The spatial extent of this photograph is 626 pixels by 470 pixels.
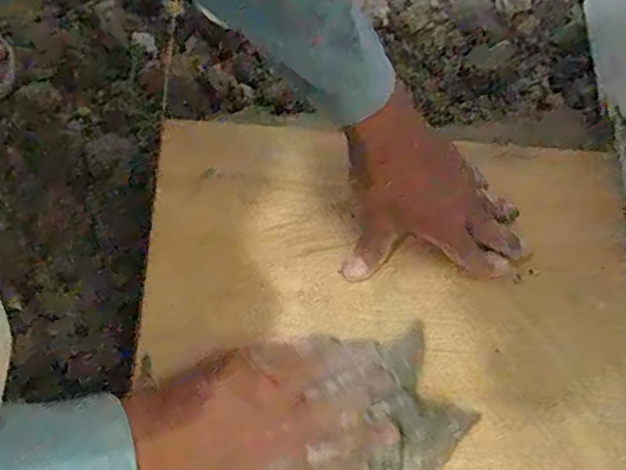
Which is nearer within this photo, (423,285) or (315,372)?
(315,372)

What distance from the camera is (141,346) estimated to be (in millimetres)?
427

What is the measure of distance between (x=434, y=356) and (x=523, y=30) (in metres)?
0.39

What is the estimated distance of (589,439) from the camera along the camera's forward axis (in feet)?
1.47

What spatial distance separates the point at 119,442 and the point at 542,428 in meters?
0.31

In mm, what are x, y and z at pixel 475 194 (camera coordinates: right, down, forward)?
(128, -31, 489)

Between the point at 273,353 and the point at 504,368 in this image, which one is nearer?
the point at 273,353

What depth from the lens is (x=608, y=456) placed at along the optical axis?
17.51 inches

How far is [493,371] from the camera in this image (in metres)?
0.46

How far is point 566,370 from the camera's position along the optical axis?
47.2cm

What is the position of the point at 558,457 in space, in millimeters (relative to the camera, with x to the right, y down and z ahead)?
(178, 164, 439)

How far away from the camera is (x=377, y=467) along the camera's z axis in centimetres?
40.5

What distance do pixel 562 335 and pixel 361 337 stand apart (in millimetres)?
165

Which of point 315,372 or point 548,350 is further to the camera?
point 548,350

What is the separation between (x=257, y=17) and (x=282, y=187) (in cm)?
17.2

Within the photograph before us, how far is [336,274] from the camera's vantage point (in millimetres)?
467

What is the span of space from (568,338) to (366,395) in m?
0.18

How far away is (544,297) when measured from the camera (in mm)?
494

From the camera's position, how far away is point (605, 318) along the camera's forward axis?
49.1cm

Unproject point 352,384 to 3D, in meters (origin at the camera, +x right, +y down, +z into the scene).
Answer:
(0.026, 0.106, 0.411)

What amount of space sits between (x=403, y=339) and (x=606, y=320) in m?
0.17
